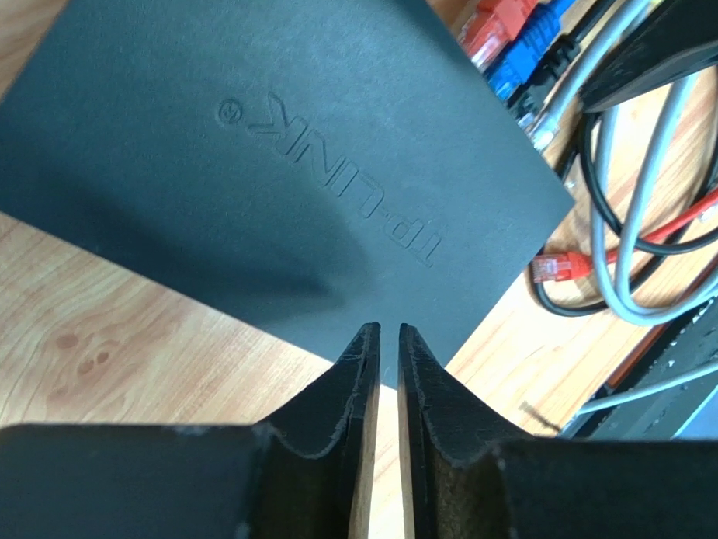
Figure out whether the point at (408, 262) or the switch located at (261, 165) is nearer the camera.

switch located at (261, 165)

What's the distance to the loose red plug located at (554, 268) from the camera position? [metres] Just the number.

0.227

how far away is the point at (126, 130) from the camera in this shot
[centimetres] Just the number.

10.7

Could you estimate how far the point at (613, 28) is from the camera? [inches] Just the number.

6.7

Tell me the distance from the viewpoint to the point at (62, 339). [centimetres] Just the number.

15.1

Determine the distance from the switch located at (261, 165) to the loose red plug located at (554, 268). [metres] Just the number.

0.154

